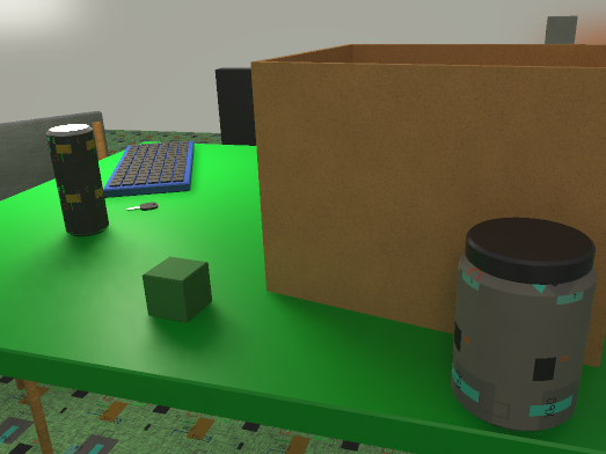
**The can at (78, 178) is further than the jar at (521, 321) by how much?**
36.2 cm.

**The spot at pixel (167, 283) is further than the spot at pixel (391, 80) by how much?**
7.3 cm.

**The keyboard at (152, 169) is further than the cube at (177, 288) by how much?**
45.0 cm.

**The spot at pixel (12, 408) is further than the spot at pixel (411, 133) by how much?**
135.8 cm.

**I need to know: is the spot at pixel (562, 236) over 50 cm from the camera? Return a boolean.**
False

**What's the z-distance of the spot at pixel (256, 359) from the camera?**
46.5 cm.

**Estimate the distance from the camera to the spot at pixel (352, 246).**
50.9 cm.

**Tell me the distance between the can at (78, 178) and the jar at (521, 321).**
55.4 cm.

